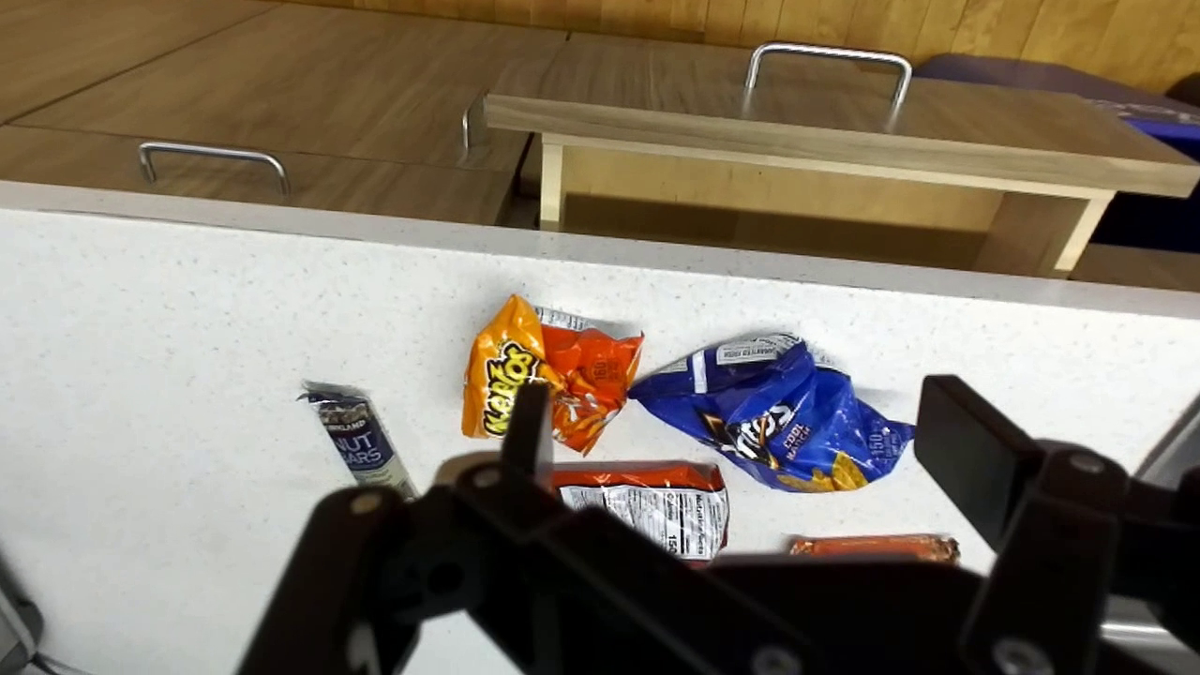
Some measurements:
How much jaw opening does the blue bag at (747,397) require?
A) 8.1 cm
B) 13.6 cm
A
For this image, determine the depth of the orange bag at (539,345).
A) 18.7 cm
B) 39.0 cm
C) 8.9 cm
B
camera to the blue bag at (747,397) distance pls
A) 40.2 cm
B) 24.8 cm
A
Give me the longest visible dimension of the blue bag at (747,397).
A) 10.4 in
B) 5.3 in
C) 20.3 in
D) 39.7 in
B
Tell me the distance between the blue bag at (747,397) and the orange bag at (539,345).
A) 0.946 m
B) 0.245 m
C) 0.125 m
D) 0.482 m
C
